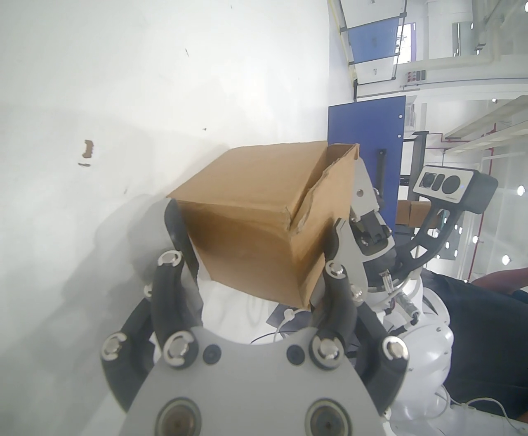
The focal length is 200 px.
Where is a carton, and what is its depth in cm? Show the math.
Location: (247, 186)
Opposite edges: (179, 204), (327, 225)
Span in the image = √((327 − 179)² + (225 − 204)²) = 149 px
Physical span ≈ 8.6 cm
Distance = focal length × physical span ÷ span in the image = 200 × 8.6 ÷ 149 = 11.5 cm
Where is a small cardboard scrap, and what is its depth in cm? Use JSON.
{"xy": [88, 150], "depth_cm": 8.5}
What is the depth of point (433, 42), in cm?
392.1
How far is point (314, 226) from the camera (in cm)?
10.5
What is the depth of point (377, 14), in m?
2.943
